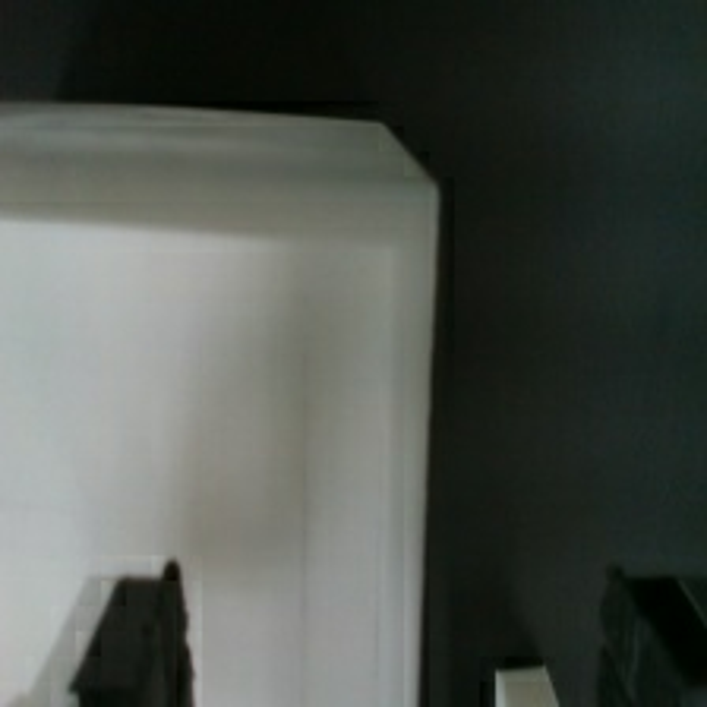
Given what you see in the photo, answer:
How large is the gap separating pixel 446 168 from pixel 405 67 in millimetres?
24

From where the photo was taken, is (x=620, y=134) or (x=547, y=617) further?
(x=547, y=617)

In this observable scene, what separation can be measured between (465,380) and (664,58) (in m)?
0.091

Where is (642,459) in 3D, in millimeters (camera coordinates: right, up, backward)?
(109, -24, -192)

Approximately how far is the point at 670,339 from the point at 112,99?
204 mm

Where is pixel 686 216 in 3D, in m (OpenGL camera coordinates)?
(0.117, 0.026, -0.178)

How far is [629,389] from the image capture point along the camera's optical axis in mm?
188

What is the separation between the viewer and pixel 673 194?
0.177 m

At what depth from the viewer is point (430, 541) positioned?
195 millimetres

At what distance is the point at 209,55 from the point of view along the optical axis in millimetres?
168

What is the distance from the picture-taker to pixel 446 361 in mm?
184

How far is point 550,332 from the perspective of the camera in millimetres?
184

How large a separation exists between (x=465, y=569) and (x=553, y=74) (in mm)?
108

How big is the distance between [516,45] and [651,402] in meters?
0.092

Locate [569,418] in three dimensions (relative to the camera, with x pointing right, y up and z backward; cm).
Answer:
(8.0, -1.5, -18.9)

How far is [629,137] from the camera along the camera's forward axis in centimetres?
17.3

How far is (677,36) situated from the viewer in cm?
16.8

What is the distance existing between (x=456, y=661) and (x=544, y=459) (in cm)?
5.9

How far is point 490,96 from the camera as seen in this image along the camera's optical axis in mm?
171

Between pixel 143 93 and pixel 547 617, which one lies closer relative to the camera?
pixel 143 93
